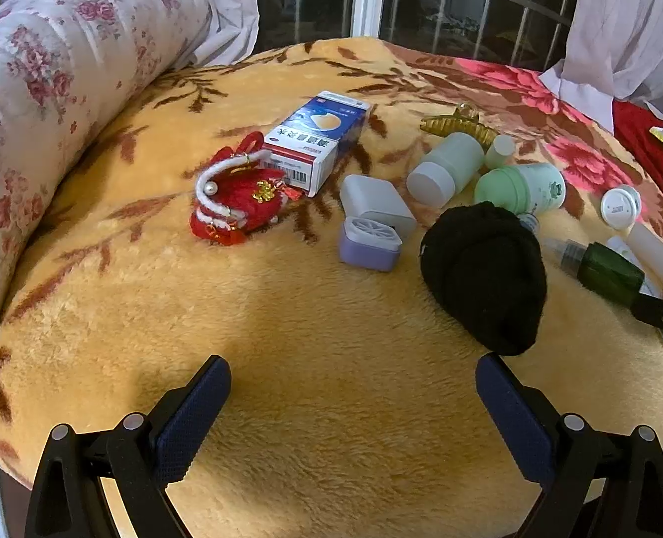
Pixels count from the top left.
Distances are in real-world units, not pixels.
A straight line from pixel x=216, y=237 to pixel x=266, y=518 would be 5.8in long.
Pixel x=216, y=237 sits 6.7in from the camera.
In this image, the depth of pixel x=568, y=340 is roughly 4.9in.
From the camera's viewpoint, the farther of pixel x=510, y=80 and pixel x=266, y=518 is pixel x=510, y=80.
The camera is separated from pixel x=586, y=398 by 4.0in.
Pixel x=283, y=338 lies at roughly 5.2in from the camera.
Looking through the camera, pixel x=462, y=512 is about 3.4in away.
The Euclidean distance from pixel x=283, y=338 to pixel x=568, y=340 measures 5.8in.
